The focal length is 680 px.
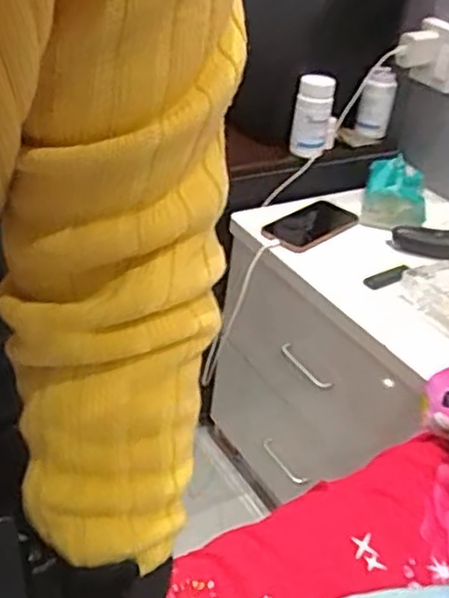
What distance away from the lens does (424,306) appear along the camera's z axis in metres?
0.85

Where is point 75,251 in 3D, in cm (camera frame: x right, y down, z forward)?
(-5.8, -1.8, 26.4)

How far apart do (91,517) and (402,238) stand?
0.80 metres

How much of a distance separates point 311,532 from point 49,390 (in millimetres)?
370

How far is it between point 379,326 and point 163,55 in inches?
31.80

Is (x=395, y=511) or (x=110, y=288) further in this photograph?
(x=395, y=511)

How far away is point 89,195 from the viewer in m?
0.25

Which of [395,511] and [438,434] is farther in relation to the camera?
[438,434]

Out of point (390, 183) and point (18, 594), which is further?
point (390, 183)

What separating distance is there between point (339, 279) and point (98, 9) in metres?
0.87

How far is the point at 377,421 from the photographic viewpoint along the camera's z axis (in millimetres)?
845

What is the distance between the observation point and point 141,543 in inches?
11.92

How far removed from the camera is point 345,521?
60.0 cm

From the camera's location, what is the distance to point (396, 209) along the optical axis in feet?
3.41

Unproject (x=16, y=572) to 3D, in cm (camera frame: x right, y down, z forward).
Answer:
(-9.8, 12.9, 30.5)

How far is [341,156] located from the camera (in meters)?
1.13

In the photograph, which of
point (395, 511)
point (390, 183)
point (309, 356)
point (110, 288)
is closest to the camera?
point (110, 288)

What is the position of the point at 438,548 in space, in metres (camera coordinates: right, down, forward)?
(0.190, 0.223, 0.591)

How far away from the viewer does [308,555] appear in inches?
22.27

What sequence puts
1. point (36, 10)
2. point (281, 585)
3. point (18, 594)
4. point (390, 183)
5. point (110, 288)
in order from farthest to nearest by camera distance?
point (390, 183) > point (281, 585) > point (18, 594) > point (110, 288) > point (36, 10)

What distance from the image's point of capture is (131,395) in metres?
0.29

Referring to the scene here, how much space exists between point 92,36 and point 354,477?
0.53 meters

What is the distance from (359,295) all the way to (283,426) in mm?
228
